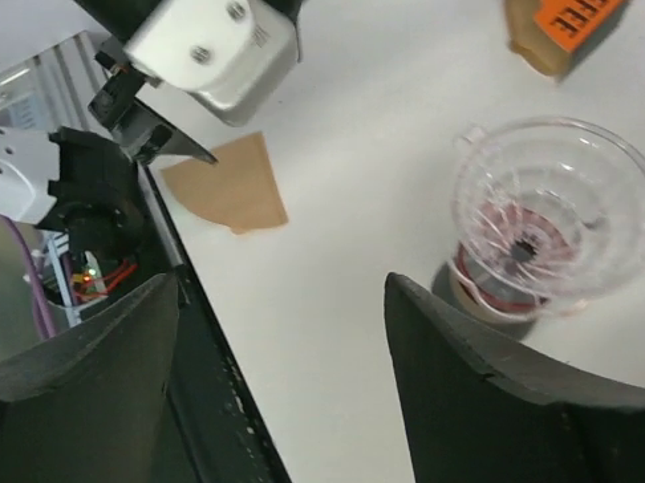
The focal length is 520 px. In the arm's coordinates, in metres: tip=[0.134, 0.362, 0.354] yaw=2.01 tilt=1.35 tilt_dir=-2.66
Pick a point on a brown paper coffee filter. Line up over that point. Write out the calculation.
Brown paper coffee filter: at (231, 193)
Where the gripper would land: (358, 416)
Error right in the picture ~ -0.118 m
Error up in the picture ~ 0.224 m
Picture right, in the arm's axes = (cos(yaw), sin(yaw)) = (cos(2.01), sin(2.01)) = (-0.425, 0.905)
Picture up, in the arm's axes = (-sin(yaw), cos(yaw)) = (-0.905, -0.425)
Move = error right * picture right + error up * picture up = -0.118 * (-0.425, 0.905) + 0.224 * (-0.905, -0.425) = (-0.153, -0.202) m
New position = tip + move = (0.134, 0.362) + (-0.153, -0.202) = (-0.019, 0.160) m
Length of the move = sqrt((-0.153)**2 + (-0.202)**2) = 0.253 m
Already lined up (within 0.02 m)? 0.253 >= 0.02, so no
